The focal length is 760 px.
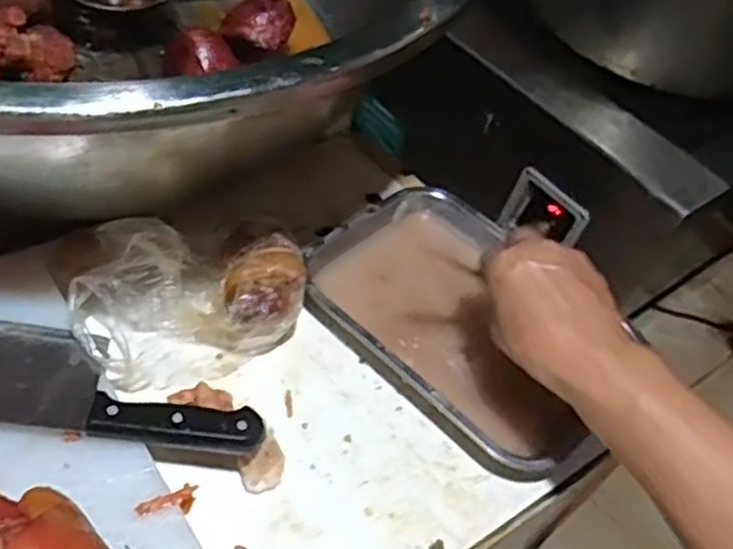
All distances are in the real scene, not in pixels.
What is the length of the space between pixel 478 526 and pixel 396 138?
1.214 metres

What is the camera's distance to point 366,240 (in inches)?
25.88

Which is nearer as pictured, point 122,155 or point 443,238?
point 122,155

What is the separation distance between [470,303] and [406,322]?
52mm

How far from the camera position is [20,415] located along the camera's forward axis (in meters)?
0.456

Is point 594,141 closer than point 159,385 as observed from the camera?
No

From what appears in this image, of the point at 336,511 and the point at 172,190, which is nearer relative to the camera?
the point at 336,511

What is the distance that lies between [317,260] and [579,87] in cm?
85.8

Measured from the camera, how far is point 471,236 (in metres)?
0.673

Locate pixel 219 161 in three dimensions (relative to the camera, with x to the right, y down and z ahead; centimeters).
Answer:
(-11.2, -8.6, 56.5)

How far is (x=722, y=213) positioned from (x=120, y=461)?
1.702 m

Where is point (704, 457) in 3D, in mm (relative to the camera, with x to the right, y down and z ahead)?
(172, 94, 430)

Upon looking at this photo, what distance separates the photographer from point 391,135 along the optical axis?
5.415 ft

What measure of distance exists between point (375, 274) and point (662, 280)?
1352 mm

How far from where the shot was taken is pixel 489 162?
1.464 meters

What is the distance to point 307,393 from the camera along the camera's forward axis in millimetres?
554

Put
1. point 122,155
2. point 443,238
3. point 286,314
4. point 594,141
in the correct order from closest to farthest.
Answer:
point 122,155
point 286,314
point 443,238
point 594,141

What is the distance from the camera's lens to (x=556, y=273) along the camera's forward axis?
51.0 centimetres

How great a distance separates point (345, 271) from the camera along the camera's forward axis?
2.057 ft

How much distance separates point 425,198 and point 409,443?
231mm

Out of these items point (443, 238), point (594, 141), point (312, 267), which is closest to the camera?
point (312, 267)

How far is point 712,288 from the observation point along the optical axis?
69.35 inches

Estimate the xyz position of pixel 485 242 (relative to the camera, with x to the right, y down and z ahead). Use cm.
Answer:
(9.8, -2.8, 66.9)
